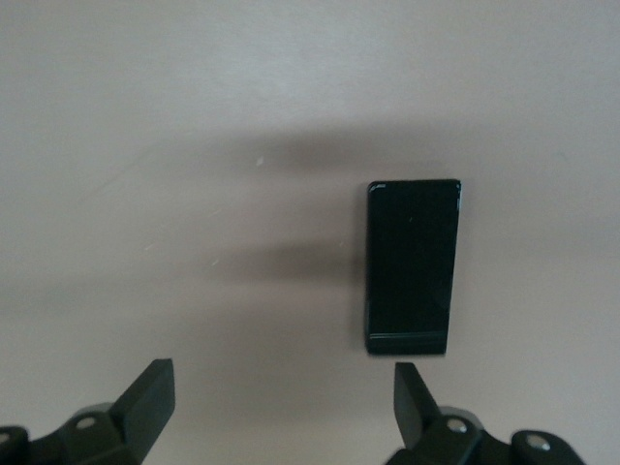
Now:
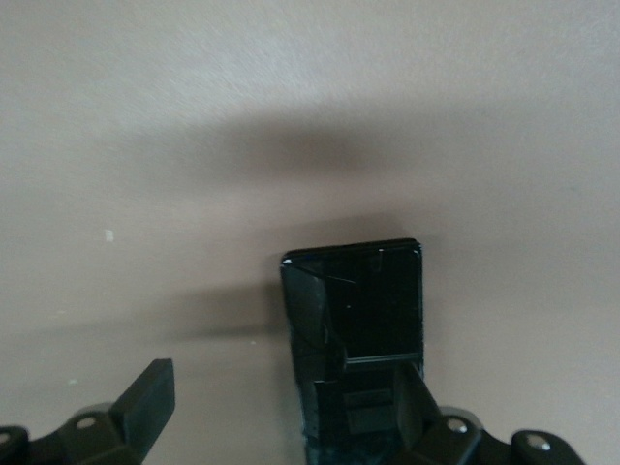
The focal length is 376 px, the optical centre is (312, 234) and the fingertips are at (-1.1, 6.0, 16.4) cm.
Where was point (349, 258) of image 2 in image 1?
[413, 188]
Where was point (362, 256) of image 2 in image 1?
[422, 187]
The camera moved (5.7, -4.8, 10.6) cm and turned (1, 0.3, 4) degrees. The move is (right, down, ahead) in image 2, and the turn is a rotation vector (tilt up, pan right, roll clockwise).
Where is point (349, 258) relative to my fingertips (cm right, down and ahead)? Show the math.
Match in image 1: (413, 188)
Lens distortion: small
With the camera's turn undone = (413, 188) rotated by (-1, -0.3, -4) degrees = (407, 188)
Disparity in y = 188 − 258 = -70 px
Pixels from centre = 188 − 234 = -46 px
Depth = (focal length × move down − pixels from centre × move ahead) ÷ disparity = (376 × (-4.8) − (-46) × 10.6) ÷ (-70) = (-1804.8 − (-487.6)) ÷ (-70) = -1317.2 ÷ (-70) = 18.8 cm
Right of the camera = (x − centre x) × depth ÷ focal length = (349 − 312) × 18.8 ÷ 376 = 1.9 cm
Down from the camera = (y − centre y) × depth ÷ focal length = (258 − 234) × 18.8 ÷ 376 = 1.2 cm
Offset = (right, down, depth) − fingertips = (1.9, 1.2, 18.8) − (-1.1, 6.0, 16.4) = (3.0, -4.8, 2.4) cm
Would closing now pinch that exact spot? no
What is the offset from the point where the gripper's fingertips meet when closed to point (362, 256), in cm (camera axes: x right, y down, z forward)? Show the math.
Match in image 1: (422, 187)
Lens distortion: small
With the camera's turn undone = (422, 187) rotated by (-1, -0.3, -4) degrees = (416, 186)
Disparity in y = 186 − 256 = -70 px
Pixels from centre = 186 − 234 = -48 px
Depth = (focal length × move down − pixels from centre × move ahead) ÷ disparity = (376 × (-4.8) − (-48) × 10.6) ÷ (-70) = (-1804.8 − (-508.8)) ÷ (-70) = -1296 ÷ (-70) = 18.5 cm
Right of the camera = (x − centre x) × depth ÷ focal length = (362 − 312) × 18.5 ÷ 376 = 2.5 cm
Down from the camera = (y − centre y) × depth ÷ focal length = (256 − 234) × 18.5 ÷ 376 = 1.1 cm
Offset = (right, down, depth) − fingertips = (2.5, 1.1, 18.5) − (-1.1, 6.0, 16.4) = (3.6, -4.9, 2.1) cm
Would closing now pinch that exact spot? no
